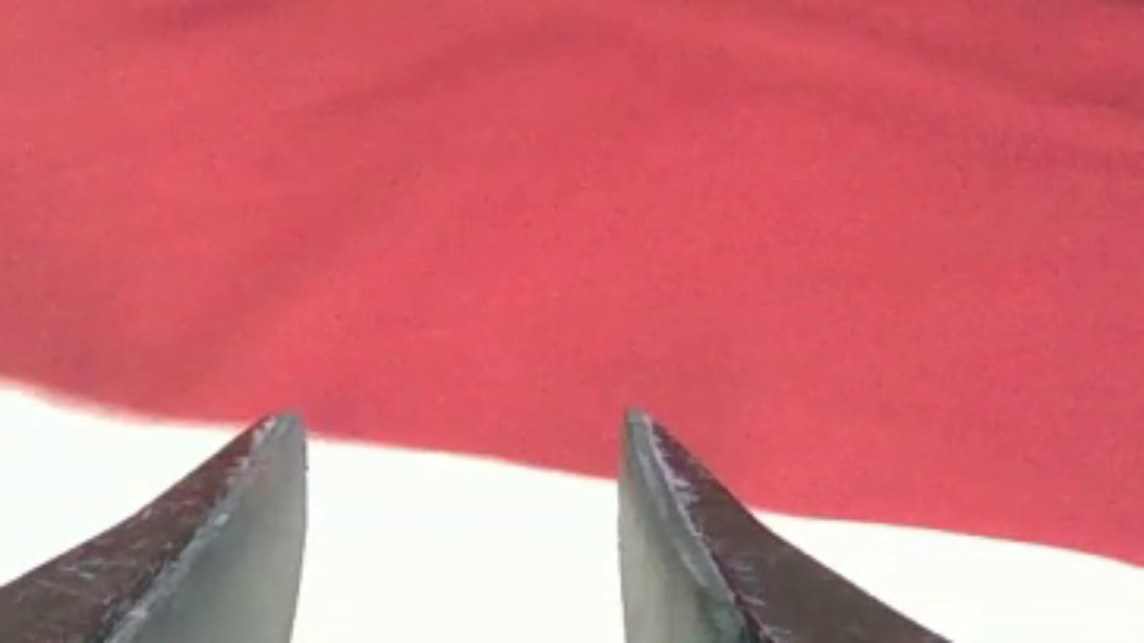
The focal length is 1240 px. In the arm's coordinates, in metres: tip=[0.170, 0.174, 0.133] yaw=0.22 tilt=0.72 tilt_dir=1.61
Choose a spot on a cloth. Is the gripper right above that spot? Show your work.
Cloth: pixel (843, 11)
Going straight down, the gripper lands at: (398, 284)
Offset right in the picture ~ 0.099 m
Offset up in the picture ~ 0.059 m
Picture right, in the arm's axes = (cos(yaw), sin(yaw)) = (cos(0.22), sin(0.22)) = (0.976, 0.218)
Picture up, in the arm's axes = (-sin(yaw), cos(yaw)) = (-0.218, 0.976)
Move = offset right * picture right + offset up * picture up = 0.099 * (0.976, 0.218) + 0.059 * (-0.218, 0.976) = (0.084, 0.079) m
Target = tip + move = (0.170, 0.174) + (0.084, 0.079) = (0.254, 0.253) m
Distance to move = sqrt(0.084**2 + 0.079**2) = 0.115 m
Lined up (within 0.02 m)? 0.115 >= 0.02, so no
